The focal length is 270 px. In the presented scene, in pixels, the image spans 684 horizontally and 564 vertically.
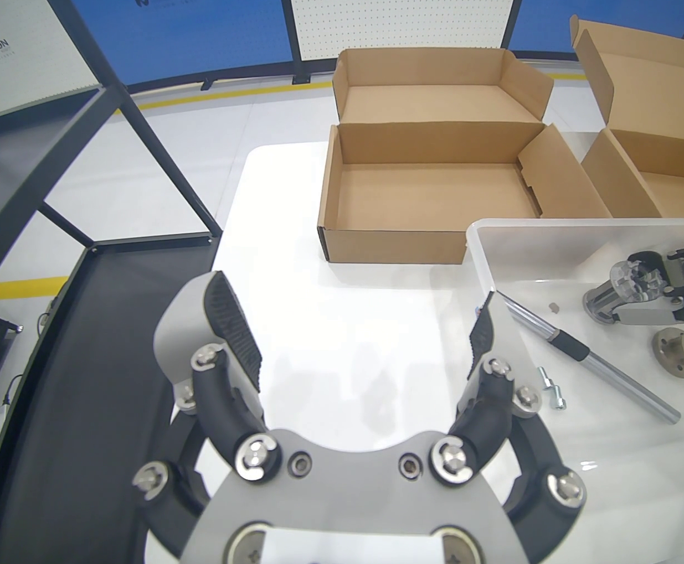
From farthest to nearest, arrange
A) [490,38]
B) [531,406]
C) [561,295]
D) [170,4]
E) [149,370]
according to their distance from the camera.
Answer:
[490,38] > [170,4] > [149,370] > [561,295] > [531,406]

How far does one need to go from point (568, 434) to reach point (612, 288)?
0.155m

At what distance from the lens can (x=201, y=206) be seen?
539 mm

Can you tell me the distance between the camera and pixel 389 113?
405 mm

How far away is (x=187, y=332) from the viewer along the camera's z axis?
8.5 centimetres

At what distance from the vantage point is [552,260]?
28.8cm

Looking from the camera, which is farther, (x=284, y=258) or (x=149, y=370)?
(x=149, y=370)

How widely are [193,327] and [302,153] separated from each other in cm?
43.6

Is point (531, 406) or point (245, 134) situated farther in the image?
point (245, 134)

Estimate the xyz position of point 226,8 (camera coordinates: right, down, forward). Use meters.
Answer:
(-0.611, -1.442, 1.283)

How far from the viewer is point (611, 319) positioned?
0.278 m

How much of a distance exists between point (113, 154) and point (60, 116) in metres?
1.506

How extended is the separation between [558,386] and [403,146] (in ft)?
1.212

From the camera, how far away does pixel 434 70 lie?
0.481 metres

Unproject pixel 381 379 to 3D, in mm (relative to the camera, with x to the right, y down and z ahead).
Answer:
(41, 100, 271)

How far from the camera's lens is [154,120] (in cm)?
153.6

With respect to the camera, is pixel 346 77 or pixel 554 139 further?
pixel 346 77

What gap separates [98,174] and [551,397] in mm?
1968

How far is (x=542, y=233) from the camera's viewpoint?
0.822 feet

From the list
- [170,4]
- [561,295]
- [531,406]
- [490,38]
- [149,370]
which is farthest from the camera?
[490,38]

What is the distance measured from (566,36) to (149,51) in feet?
8.350

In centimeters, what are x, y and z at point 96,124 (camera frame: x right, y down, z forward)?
(-31.2, -20.0, 31.1)

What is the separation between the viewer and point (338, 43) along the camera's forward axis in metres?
1.464
